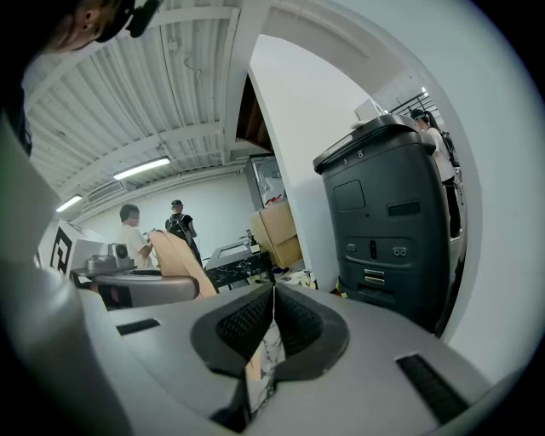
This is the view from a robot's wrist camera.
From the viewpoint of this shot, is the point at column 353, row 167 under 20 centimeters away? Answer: Nope.
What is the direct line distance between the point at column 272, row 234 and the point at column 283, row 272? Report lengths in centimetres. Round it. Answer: About 79 centimeters.
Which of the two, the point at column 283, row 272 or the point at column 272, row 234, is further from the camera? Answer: The point at column 283, row 272.
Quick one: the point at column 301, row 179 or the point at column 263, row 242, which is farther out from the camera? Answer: The point at column 263, row 242.
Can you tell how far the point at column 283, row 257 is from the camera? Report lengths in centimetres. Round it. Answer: About 93 centimeters.
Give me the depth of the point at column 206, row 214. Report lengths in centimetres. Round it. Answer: About 313 centimeters.
